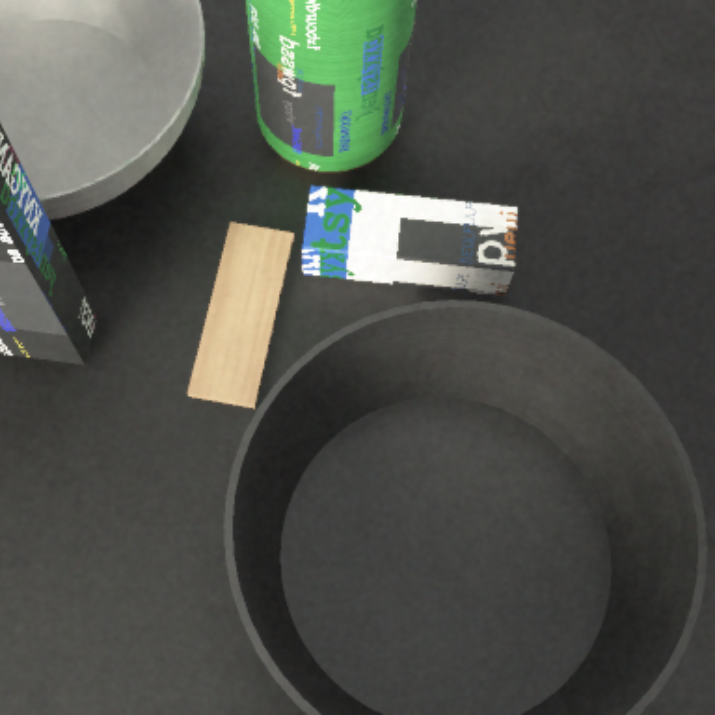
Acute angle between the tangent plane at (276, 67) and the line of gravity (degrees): 0
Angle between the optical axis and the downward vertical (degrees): 21
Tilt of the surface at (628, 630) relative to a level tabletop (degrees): 70
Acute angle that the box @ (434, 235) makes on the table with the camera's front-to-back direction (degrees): 89
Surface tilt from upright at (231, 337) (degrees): 90
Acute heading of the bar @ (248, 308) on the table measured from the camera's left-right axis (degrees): 80
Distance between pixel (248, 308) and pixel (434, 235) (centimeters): 7
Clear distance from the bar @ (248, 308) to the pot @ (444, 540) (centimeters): 2
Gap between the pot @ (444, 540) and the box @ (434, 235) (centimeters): 3
